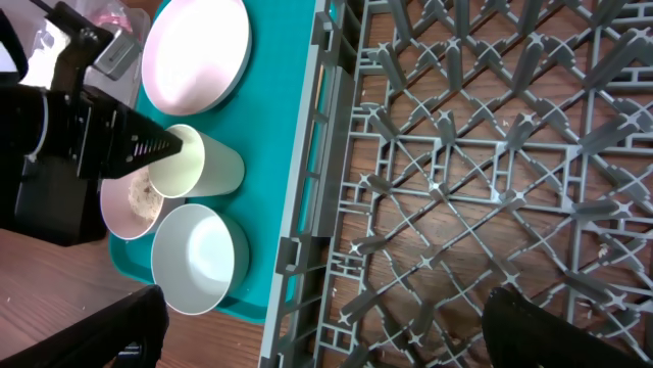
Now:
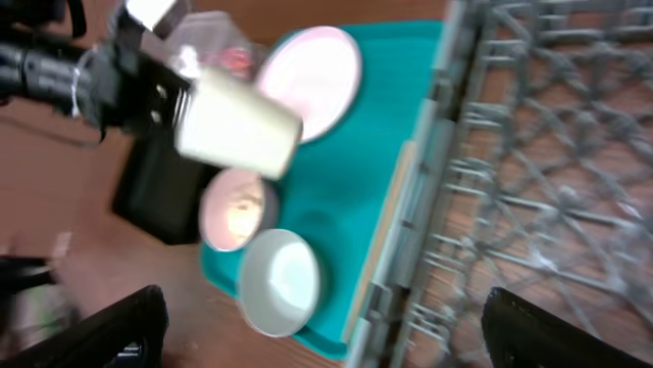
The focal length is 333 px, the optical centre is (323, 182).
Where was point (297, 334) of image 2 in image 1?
[222, 307]
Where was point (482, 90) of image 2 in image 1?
[367, 35]
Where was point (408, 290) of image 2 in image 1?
[327, 241]
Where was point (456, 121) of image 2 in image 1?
[352, 69]
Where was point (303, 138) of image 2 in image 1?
[202, 107]
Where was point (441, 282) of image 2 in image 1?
[354, 227]
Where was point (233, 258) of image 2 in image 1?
[143, 244]
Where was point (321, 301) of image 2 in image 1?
[244, 270]
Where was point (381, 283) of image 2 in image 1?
[290, 236]
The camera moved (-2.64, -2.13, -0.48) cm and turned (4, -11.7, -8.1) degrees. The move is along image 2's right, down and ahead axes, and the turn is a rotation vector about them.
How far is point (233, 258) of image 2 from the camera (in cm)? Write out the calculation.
Match in image 1: (143, 244)
Lens distortion: small
Without the rotation = (143, 244) rotated by (-4, 11.7, 8.1) degrees = (214, 242)
Disparity in x = 214 - 233 = -19 px
Pixels from centre = 214 - 323 = -109 px
Depth = (focal length * move right - pixels from centre * move ahead) / disparity = (333 * (-2.64) - (-109) * (-0.48)) / (-19) = (-879.12 - 52.32) / (-19) = -931.44 / (-19) = 49.0 cm
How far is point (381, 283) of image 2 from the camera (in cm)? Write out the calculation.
Match in image 1: (290, 236)
Lens distortion: small
Without the rotation = (290, 236) rotated by (-4, 11.7, 8.1) degrees = (349, 260)
Disparity in x = 349 - 381 = -32 px
Pixels from centre = 349 - 323 = 26 px
Depth = (focal length * move right - pixels from centre * move ahead) / disparity = (333 * (-2.64) - 26 * (-0.48)) / (-32) = (-879.12 - (-12.48)) / (-32) = -866.64 / (-32) = 27.1 cm
